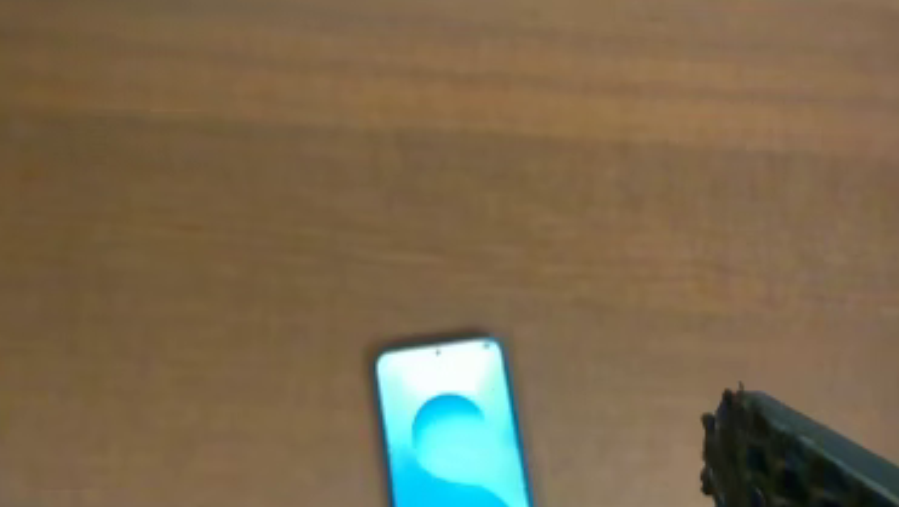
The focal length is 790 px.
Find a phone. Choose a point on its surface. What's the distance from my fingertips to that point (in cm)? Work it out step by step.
Where the fingertips would meet: pixel (352, 428), depth ≈ 9.5 cm
Phone: pixel (447, 406), depth ≈ 43.8 cm
Ahead = object depth - fingertip depth = 43.8 - 9.5 = 34.3 cm
Right of the fingertips ≈ 4.9 cm
Down from the fingertips ≈ 10.9 cm
Straight-line distance = √(ahead² + right² + down²) = √(34.3² + 4.9² + 10.9²) = 36.3 cm
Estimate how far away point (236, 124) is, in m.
0.499
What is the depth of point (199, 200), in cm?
48.3
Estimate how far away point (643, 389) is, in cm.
45.2
